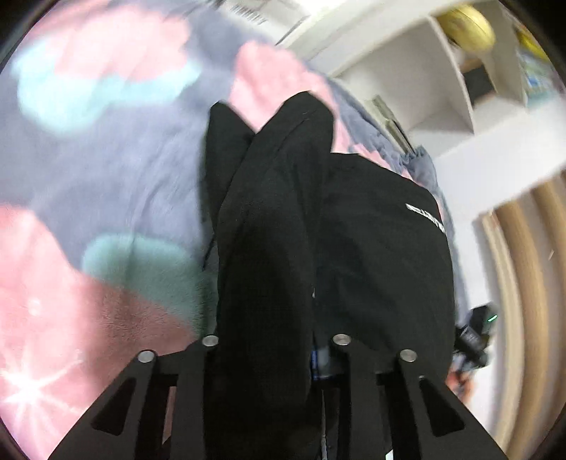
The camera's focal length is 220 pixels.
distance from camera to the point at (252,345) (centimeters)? 7.9
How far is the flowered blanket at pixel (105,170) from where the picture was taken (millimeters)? 102
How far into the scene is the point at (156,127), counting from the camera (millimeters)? 138
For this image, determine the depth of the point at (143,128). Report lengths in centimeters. 13.0
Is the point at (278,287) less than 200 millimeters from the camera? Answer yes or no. yes
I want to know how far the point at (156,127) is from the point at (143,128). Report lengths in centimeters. 1.1
